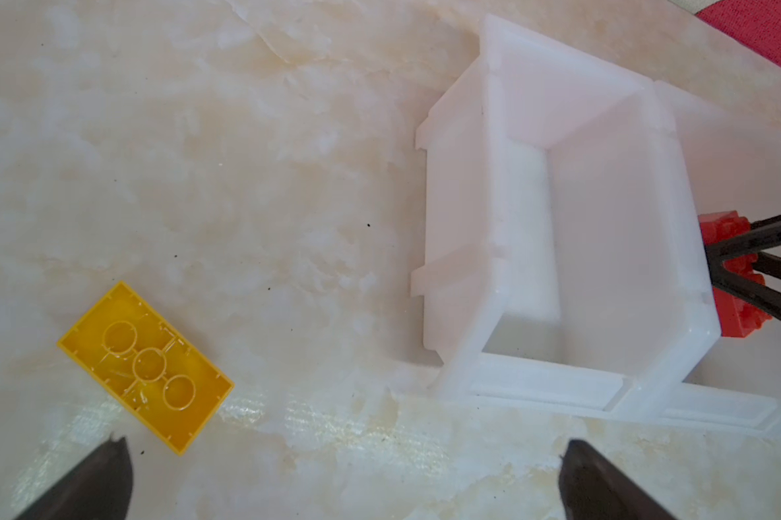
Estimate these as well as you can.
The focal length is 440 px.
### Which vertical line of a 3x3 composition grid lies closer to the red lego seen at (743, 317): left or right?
right

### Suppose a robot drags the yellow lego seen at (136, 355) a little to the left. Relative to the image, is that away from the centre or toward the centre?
away from the centre

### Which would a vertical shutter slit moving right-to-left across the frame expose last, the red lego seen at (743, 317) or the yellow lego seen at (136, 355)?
the yellow lego

